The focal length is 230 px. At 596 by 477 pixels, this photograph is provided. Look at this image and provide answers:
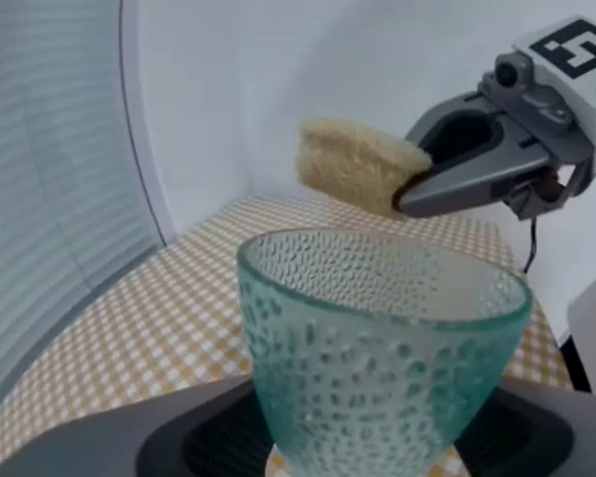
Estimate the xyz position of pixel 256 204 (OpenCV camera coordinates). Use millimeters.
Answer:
(-96, -78, 545)

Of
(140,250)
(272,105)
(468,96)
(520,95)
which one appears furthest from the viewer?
(272,105)

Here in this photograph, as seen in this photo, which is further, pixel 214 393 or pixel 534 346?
pixel 534 346

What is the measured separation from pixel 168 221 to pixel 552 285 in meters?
0.932

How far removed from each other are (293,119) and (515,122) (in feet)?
1.622

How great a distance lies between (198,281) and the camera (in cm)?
31.2

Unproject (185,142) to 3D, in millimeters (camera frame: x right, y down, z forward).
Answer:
(-224, -187, 437)

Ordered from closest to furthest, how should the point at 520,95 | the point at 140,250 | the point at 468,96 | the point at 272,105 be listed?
the point at 520,95, the point at 468,96, the point at 140,250, the point at 272,105

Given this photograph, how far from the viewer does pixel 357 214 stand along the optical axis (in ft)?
1.469

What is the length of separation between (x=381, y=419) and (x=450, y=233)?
1.318 ft

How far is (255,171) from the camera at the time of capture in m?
0.631

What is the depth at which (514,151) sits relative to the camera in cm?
9.4

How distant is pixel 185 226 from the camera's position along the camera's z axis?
0.467 metres

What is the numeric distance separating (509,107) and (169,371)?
1.135ft

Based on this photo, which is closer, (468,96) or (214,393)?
(214,393)

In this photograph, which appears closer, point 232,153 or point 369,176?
point 369,176

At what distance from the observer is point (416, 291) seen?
0.250 feet

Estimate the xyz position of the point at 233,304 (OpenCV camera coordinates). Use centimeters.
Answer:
(-7.6, 7.4, 26.4)

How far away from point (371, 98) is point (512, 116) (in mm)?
396

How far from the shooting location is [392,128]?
441 millimetres

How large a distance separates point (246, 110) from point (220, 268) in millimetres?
430

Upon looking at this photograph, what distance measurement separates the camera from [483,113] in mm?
117

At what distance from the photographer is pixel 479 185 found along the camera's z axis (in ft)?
0.344
